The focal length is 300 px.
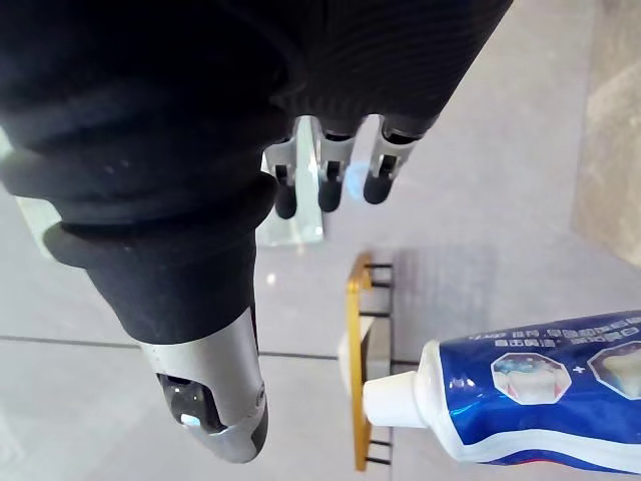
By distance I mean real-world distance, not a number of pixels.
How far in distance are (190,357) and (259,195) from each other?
0.04 meters

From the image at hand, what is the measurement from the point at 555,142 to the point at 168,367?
439mm

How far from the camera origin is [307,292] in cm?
51.9

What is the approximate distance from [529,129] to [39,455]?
1288mm

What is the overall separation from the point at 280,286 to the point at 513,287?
0.35m

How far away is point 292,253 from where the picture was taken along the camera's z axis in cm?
49.8

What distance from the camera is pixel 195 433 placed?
8.8 centimetres

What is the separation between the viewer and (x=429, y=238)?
0.42 m

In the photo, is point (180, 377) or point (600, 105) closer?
point (180, 377)

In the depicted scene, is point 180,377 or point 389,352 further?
point 389,352

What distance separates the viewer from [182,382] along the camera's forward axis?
0.08m

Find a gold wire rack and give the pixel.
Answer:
[358, 372]

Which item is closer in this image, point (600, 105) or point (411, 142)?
point (411, 142)

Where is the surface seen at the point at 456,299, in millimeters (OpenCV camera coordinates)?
(210, 68, 444)

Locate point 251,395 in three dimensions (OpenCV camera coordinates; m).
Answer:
(-0.017, 0.041, 0.086)

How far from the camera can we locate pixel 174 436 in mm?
659

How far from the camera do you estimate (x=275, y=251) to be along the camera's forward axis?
0.51 metres

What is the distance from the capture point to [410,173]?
40.1 cm
